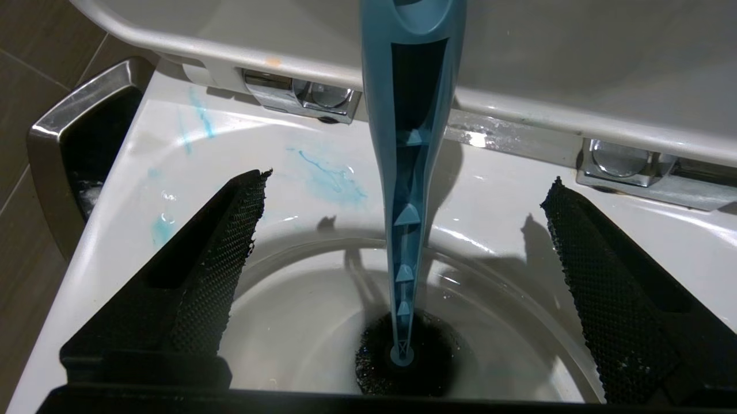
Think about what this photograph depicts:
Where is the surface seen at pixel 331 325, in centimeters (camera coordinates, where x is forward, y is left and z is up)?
(31.5, 3.4, -10.1)

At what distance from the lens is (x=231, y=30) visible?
0.537 feet

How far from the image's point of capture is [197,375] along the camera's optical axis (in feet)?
0.203

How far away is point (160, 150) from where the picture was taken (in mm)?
224

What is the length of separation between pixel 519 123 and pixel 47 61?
1.760ft

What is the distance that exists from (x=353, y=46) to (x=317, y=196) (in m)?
0.081

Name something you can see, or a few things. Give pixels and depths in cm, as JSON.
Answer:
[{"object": "toilet brush", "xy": [410, 173], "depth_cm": 13.1}]

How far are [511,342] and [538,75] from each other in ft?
0.587

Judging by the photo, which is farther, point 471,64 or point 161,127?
point 161,127

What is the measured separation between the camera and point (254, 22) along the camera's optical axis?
0.500 ft

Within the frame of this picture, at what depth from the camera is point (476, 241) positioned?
6.97 inches

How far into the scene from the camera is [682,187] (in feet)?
0.503

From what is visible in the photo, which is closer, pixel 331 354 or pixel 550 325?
pixel 550 325

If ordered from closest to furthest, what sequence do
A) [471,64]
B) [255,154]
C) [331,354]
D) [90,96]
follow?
[471,64] < [255,154] < [331,354] < [90,96]

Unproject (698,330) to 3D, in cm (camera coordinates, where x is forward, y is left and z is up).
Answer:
(7.0, -6.2, -2.4)

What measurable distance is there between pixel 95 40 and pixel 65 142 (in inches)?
5.77

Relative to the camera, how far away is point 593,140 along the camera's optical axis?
0.158m

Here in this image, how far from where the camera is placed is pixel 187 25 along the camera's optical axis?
171 mm
